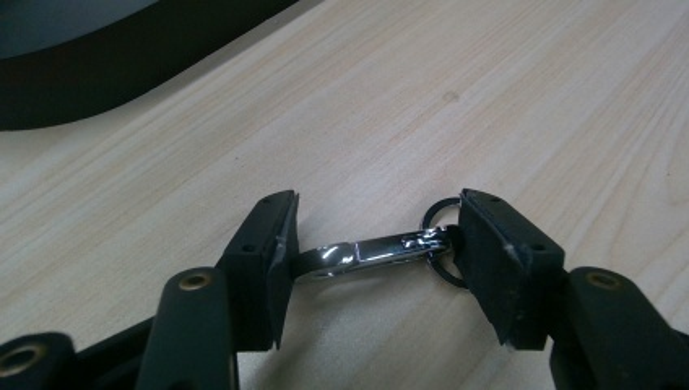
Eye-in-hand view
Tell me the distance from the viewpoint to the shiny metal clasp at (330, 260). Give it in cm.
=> 8.2
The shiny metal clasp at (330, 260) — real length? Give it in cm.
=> 4.0
